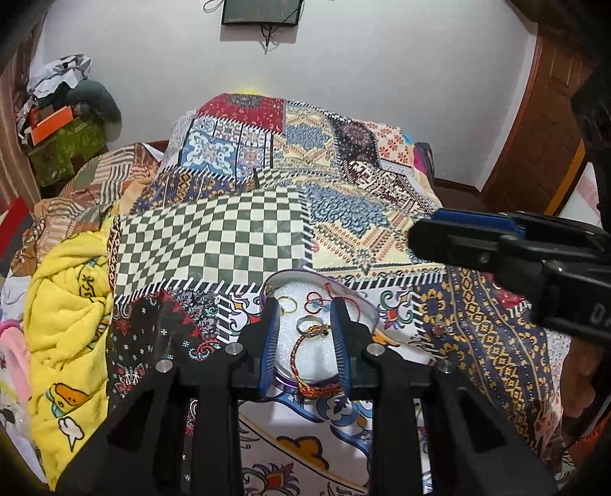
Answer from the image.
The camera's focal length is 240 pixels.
Which one is more in the foreground, the point at [263, 341] or the bedspread @ [229, 237]?
Answer:
The point at [263, 341] is the nearer one.
Not the pixel distance, the real one: how far is the point at [282, 364] from the point at [263, 341]? No need to be exact.
Answer:
It comes to 84 mm.
Estimate the camera's range to the small stud @ [439, 328]. No need to be exact.
Answer:
Roughly 229 mm from the viewpoint.
